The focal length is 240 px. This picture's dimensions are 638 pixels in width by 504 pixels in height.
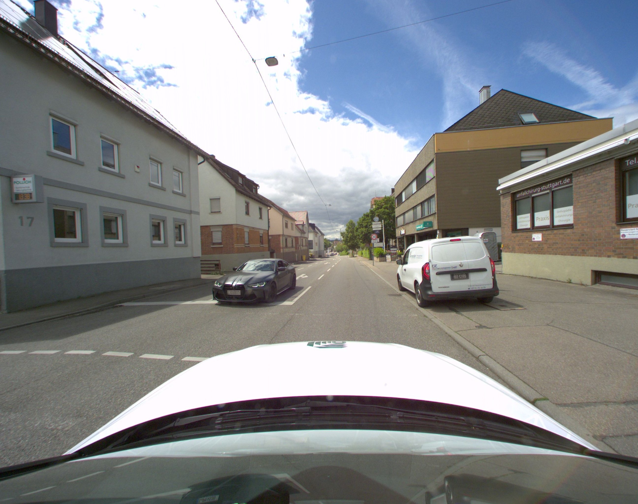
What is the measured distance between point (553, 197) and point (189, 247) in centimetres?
1836

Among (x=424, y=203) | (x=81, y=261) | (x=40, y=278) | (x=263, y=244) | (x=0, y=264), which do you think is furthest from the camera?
(x=263, y=244)

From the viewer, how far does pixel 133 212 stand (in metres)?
11.3

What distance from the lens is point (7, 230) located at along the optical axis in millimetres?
7115

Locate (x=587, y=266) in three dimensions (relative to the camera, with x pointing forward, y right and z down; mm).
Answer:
(7572, 8389, 510)

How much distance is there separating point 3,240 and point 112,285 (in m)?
3.54

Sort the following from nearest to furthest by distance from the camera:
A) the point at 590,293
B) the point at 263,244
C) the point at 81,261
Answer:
the point at 590,293 → the point at 81,261 → the point at 263,244

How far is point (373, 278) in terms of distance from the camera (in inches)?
545

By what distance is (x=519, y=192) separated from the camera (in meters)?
10.6

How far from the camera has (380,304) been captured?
717 centimetres

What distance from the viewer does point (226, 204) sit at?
21.7 meters

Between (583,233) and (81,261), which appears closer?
(583,233)

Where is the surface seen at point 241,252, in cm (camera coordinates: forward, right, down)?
(2261, -779, 18)

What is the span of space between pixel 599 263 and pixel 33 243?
58.2 feet

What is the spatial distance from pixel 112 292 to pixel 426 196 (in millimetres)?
23370

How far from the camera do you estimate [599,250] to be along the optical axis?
23.6ft

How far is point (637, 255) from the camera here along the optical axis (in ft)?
20.5

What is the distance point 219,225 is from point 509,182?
828 inches

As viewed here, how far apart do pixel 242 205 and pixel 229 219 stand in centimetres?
228

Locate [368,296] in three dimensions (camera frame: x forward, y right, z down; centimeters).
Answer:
(852, 161, 161)

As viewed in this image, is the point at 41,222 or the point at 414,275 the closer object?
the point at 414,275

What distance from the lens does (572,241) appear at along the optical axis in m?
8.06
